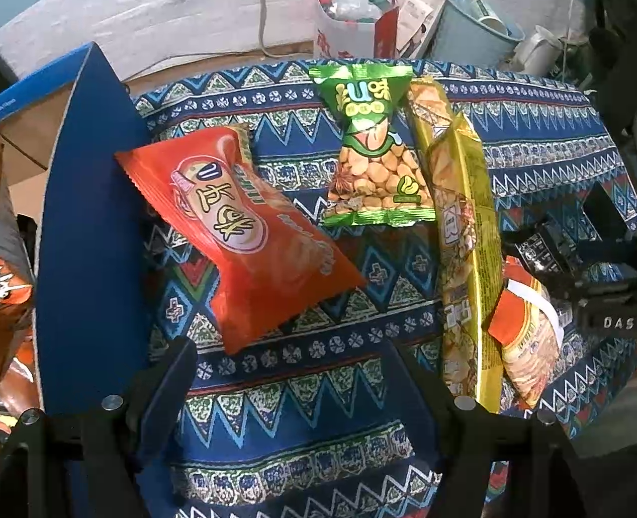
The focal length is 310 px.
> What's the range from the camera to the surface at x=423, y=279? Use a full sentence.
Looking through the camera, the surface at x=423, y=279 is about 23 centimeters away.
> What's the range from the camera to the surface at x=353, y=374? Use a full sentence.
Looking through the camera, the surface at x=353, y=374 is about 19 centimeters away.
> What's the range from the camera to the surface at x=357, y=363? Use a full sentence.
Looking through the camera, the surface at x=357, y=363 is about 20 centimeters away.
> What's the range from the camera to the surface at x=522, y=201? Use a full sentence.
Looking through the camera, the surface at x=522, y=201 is about 26 centimeters away.
> What's the range from the camera to the surface at x=509, y=158? Use a full sentence.
Looking through the camera, the surface at x=509, y=158 is about 27 centimeters away.
> What's the range from the camera to the surface at x=126, y=195? Use a full sentence.
Looking through the camera, the surface at x=126, y=195 is about 17 centimeters away.
> Please compute the straight-line distance between the surface at x=404, y=198 and the surface at x=423, y=279. Use a full sentence.
The segment joining the surface at x=404, y=198 and the surface at x=423, y=279 has a length of 6 centimeters.
> Work out how far the surface at x=404, y=198 is from the camera's viewpoint. Use a full sentence.
The surface at x=404, y=198 lies at roughly 21 centimeters from the camera.
